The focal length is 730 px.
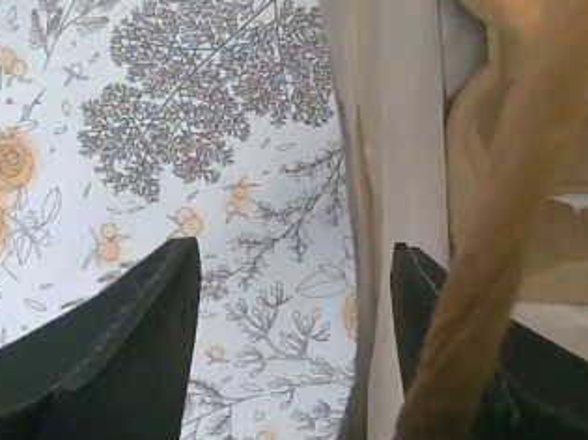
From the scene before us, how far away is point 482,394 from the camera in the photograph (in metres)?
0.081

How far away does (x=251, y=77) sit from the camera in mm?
333

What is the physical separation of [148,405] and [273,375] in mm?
283

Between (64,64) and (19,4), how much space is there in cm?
3.4

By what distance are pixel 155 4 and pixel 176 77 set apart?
34 millimetres

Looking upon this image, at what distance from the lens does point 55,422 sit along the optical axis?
68mm

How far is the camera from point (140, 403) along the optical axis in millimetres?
102

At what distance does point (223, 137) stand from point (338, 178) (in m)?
0.058

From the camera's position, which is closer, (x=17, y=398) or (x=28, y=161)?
(x=17, y=398)

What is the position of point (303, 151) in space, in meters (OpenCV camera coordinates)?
(0.004, -0.032, 0.341)

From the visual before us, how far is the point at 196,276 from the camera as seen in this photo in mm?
163

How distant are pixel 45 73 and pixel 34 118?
2.4cm

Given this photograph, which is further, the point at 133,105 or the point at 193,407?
the point at 193,407

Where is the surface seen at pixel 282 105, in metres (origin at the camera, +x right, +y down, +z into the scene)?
(-0.005, -0.053, 0.335)

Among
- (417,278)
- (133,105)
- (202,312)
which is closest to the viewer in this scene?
(417,278)

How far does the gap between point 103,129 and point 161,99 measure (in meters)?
0.034

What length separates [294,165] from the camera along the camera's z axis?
1.129 ft

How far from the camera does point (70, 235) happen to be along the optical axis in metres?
0.377

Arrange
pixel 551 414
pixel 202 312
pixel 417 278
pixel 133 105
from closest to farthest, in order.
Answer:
pixel 551 414 < pixel 417 278 < pixel 133 105 < pixel 202 312

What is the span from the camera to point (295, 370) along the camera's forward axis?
381mm

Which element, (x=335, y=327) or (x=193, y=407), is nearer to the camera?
(x=335, y=327)

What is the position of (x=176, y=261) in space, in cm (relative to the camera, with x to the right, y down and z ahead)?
(-2.1, 0.7, 13.0)

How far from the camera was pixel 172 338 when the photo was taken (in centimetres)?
12.7
